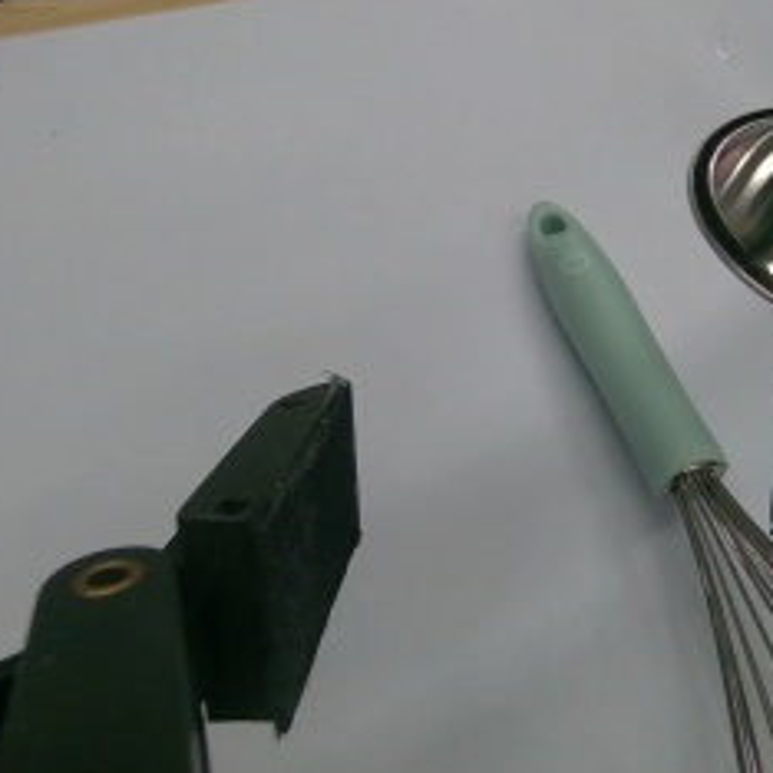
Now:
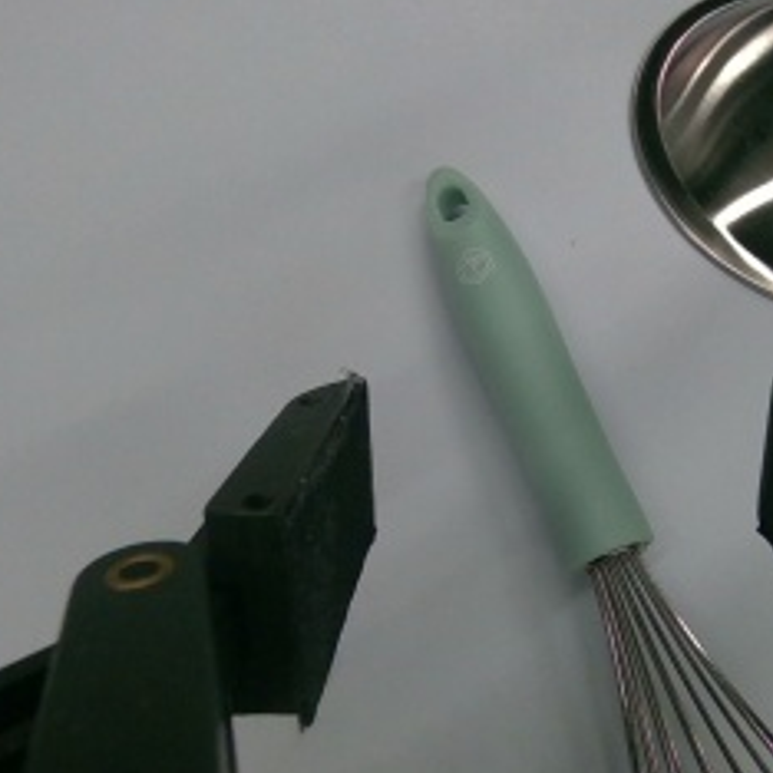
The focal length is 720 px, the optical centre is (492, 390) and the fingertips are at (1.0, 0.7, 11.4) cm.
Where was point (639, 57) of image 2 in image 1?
[693, 151]
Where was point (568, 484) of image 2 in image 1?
[652, 416]
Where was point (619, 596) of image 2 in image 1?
[699, 517]
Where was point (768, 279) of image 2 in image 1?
out of view
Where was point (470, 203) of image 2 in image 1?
[567, 225]
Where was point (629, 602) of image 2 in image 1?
[710, 525]
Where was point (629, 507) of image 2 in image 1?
[703, 433]
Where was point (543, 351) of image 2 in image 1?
[628, 322]
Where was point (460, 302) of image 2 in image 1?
[559, 289]
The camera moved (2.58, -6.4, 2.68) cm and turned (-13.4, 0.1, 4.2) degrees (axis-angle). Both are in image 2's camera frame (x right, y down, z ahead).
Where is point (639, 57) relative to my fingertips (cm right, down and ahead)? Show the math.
Same point in image 1: (693, 151)
Lens distortion: small
With the camera's turn undone = (693, 151) rotated by (13.4, -0.1, -4.2) degrees = (689, -72)
Shift in y = -72 - 57 = -129 px
Pixels from centre = -72 - 390 = -462 px
Depth = (focal length · move down - pixels from centre · move ahead) / shift = (720 · (-6.4) - (-462) · 2.68) / (-129) = (-4608 - (-1238.16)) / (-129) = -3369.84 / (-129) = 26.1 cm
Right of the camera = (x - centre x) · depth / focal length = (639 - 492) · 26.1 / 720 = 5.3 cm
Down from the camera = (y - centre y) · depth / focal length = (57 - 390) · 26.1 / 720 = -12.1 cm
From the fingertips = (right, down, depth) - fingertips = (5.3, -12.1, 26.1) - (1.0, 0.7, 11.4) = (4.3, -12.8, 14.7) cm
Between the fingers? no
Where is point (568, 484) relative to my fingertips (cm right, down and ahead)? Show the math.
Same point in image 1: (652, 416)
Lens distortion: small
With the camera's turn undone = (652, 416) rotated by (13.4, -0.1, -4.2) degrees = (649, 234)
Shift in y = 234 - 484 = -250 px
Pixels from centre = 234 - 390 = -156 px
Depth = (focal length · move down - pixels from centre · move ahead) / shift = (720 · (-6.4) - (-156) · 2.68) / (-250) = (-4608 - (-418.08)) / (-250) = -4189.92 / (-250) = 16.8 cm
Right of the camera = (x - centre x) · depth / focal length = (568 - 492) · 16.8 / 720 = 1.8 cm
Down from the camera = (y - centre y) · depth / focal length = (484 - 390) · 16.8 / 720 = 2.2 cm
From the fingertips = (right, down, depth) - fingertips = (1.8, 2.2, 16.8) - (1.0, 0.7, 11.4) = (0.8, 1.5, 5.4) cm
Between the fingers? no
